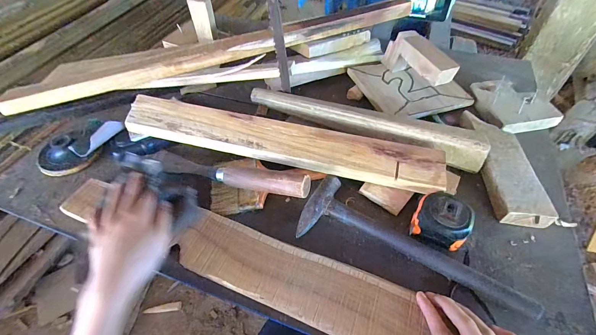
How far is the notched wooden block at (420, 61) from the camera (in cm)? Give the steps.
Opposite edges: (389, 41), (450, 81)
Real span ≈ 12.6 cm
Apparent span = √((450 - 389)² + (81 - 41)²) = 73 px
Focal length ≈ 290 px
Depth = focal length · real span / apparent span = 290 · 12.6 / 73 = 50.1 cm
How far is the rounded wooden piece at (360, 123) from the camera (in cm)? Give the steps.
Opposite edges: (256, 88), (485, 160)
Real span ≈ 37.1 cm
Apparent span = √((485 - 256)² + (160 - 88)²) = 240 px
Depth = focal length · real span / apparent span = 290 · 37.1 / 240 = 44.8 cm
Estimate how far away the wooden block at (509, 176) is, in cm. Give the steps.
Opposite edges: (468, 111), (533, 227)
Real span ≈ 19.2 cm
Apparent span = √((533 - 468)² + (227 - 111)²) = 133 px
Depth = focal length · real span / apparent span = 290 · 19.2 / 133 = 41.9 cm
